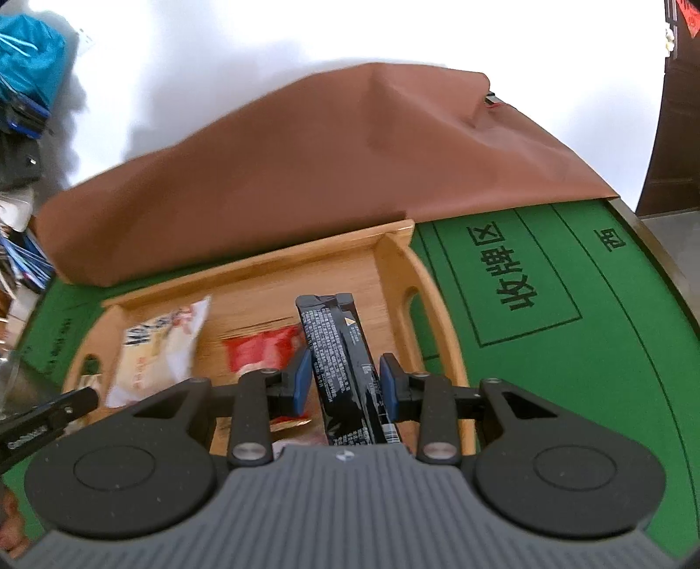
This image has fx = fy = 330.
Which is at less depth: the cloth at x=306, y=175 or the green counter at x=613, y=350? Answer: The green counter.
How far from the camera would you say the tray at x=438, y=324 is? A rough figure will do. Answer: 20 cm.
Please identify which of the white bag at x=158, y=346 and the surface at x=604, y=393 is nearest the camera. Answer: The surface at x=604, y=393.
Does the red pack at x=258, y=350 appear closer to the camera than the long black snack bar at x=341, y=368 in this picture? Answer: Nope.
Give me the depth of the surface at x=385, y=506. A rough figure will do. Answer: 4 cm.
I'd like to know the distance between the cloth at x=306, y=175 and the long black snack bar at x=341, y=368. A rough figure will do. Answer: 27 cm.
